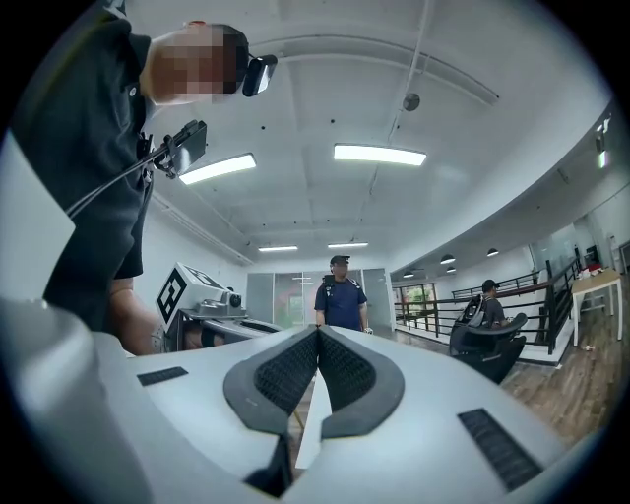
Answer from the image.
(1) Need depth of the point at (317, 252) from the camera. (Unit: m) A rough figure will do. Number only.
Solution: 5.4
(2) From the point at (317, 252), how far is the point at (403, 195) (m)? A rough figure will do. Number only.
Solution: 3.3
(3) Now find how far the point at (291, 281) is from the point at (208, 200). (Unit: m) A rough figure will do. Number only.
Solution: 3.6
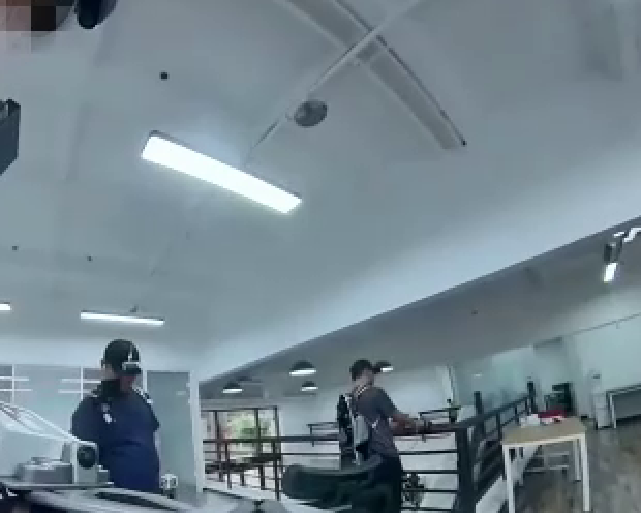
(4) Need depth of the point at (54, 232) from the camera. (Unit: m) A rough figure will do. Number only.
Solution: 3.1
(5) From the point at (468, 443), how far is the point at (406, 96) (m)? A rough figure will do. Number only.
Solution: 2.9
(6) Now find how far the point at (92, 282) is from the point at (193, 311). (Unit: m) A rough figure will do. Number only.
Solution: 2.0
